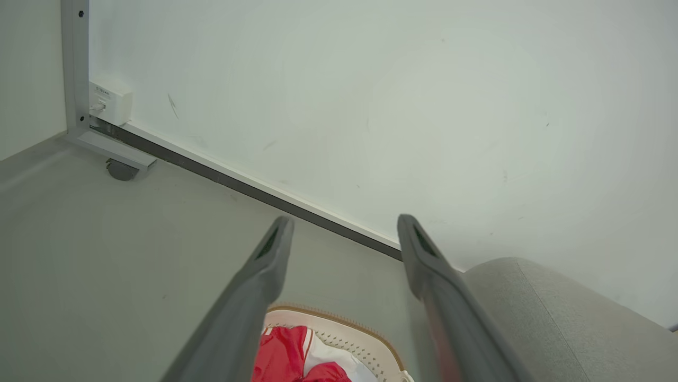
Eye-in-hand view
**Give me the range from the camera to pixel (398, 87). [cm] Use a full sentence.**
The estimated depth of pixel (398, 87) from the camera is 62.1 cm.

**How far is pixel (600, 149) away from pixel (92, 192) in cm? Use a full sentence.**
Pixel (600, 149) and pixel (92, 192) are 129.0 cm apart.

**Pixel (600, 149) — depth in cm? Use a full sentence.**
Pixel (600, 149) sits 67.4 cm from the camera.

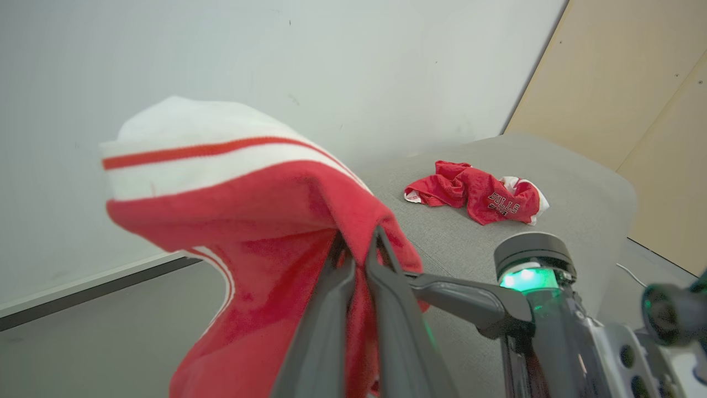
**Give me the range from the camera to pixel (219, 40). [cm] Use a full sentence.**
The estimated depth of pixel (219, 40) from the camera is 50.8 cm.

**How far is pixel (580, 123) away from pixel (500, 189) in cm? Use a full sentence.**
Pixel (580, 123) and pixel (500, 189) are 124.0 cm apart.

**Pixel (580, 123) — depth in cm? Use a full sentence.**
Pixel (580, 123) sits 128.6 cm from the camera.

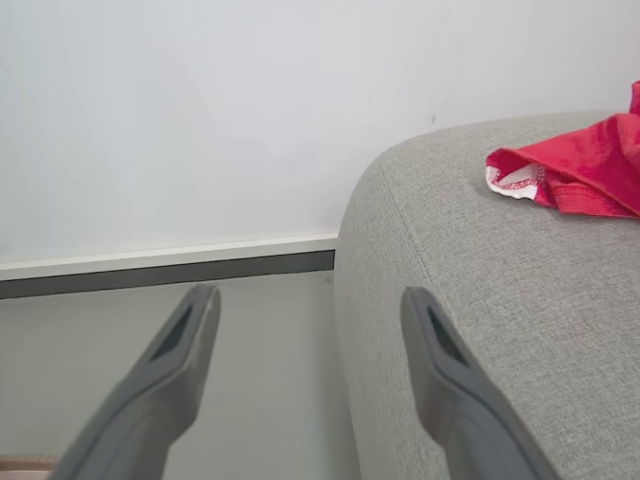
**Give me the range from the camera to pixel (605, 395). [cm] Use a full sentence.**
The estimated depth of pixel (605, 395) from the camera is 18.8 cm.

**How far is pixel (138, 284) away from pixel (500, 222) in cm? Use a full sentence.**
Pixel (138, 284) and pixel (500, 222) are 65.3 cm apart.

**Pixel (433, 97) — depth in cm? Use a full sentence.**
Pixel (433, 97) sits 64.9 cm from the camera.

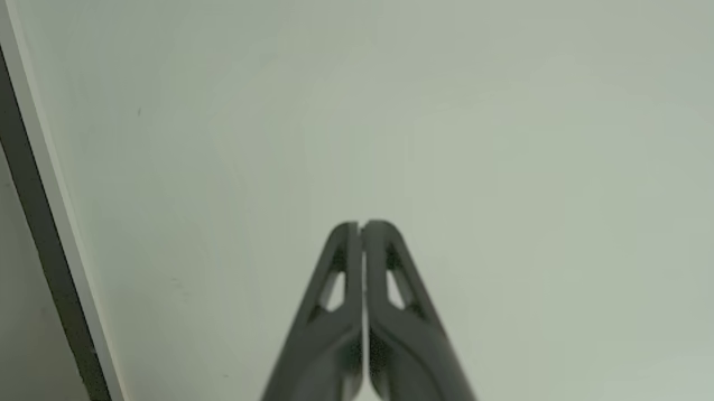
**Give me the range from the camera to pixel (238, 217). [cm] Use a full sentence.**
The estimated depth of pixel (238, 217) from the camera is 77.8 cm.

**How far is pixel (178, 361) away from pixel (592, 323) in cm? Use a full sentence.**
Pixel (178, 361) and pixel (592, 323) are 67.7 cm apart.

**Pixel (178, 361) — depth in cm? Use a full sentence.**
Pixel (178, 361) sits 92.7 cm from the camera.

